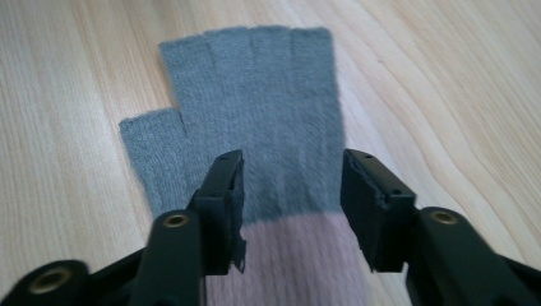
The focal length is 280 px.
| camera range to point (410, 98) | 6.1 inches |
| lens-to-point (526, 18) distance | 6.8 inches |
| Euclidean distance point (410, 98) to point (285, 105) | 2.8 inches |
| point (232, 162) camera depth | 3.6 inches |
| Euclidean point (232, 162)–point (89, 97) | 4.0 inches |
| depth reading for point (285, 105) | 5.8 inches |
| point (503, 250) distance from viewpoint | 5.4 inches |
